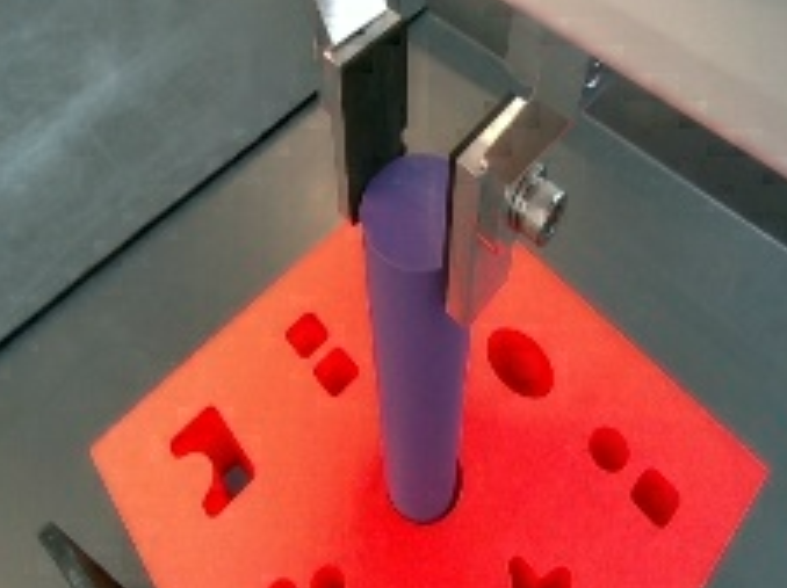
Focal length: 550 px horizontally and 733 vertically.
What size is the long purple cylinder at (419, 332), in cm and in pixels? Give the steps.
Real size ≈ 13.1 cm
Opposite edges: (402, 158), (438, 518)
Apparent size = √((438 - 402)² + (518 - 158)²) = 362 px
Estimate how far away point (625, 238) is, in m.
0.376
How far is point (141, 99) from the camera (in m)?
0.397
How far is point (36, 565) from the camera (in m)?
0.291
